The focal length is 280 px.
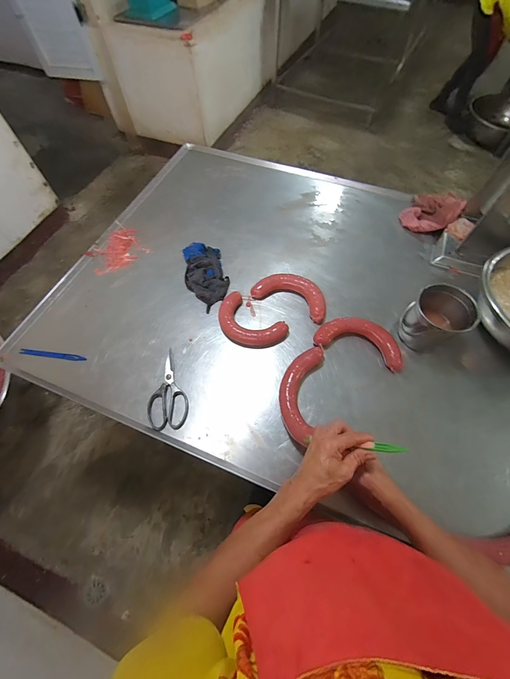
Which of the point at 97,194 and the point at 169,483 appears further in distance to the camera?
the point at 97,194

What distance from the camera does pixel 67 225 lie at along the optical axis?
2011 millimetres

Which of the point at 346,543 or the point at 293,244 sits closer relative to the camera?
the point at 346,543

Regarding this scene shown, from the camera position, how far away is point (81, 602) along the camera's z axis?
101.8 cm

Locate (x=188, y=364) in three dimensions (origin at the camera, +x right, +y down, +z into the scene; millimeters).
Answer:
(-172, 65, 723)

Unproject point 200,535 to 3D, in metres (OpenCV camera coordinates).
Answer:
(-0.229, 0.816, 1.165)

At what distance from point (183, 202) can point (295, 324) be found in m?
0.627

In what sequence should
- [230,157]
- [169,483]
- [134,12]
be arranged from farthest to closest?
1. [134,12]
2. [169,483]
3. [230,157]

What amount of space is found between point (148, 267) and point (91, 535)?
113.6 centimetres

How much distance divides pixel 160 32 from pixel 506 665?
2777mm

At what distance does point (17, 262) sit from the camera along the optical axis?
5.972ft

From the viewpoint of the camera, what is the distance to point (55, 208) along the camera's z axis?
1.928 meters

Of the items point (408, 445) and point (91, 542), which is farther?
point (91, 542)

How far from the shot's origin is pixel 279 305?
79.8 cm

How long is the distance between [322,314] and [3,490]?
1.548 m

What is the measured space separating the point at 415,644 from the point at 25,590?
1.318 metres

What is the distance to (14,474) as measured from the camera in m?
1.259

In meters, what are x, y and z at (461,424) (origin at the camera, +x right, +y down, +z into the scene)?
(0.496, 0.205, 0.672)

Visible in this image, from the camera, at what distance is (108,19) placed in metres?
1.775

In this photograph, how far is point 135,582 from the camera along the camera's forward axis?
1065 millimetres

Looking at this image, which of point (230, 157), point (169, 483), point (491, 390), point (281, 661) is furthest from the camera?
point (169, 483)

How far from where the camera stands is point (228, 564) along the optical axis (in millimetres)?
360

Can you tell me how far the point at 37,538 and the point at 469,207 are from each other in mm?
2005
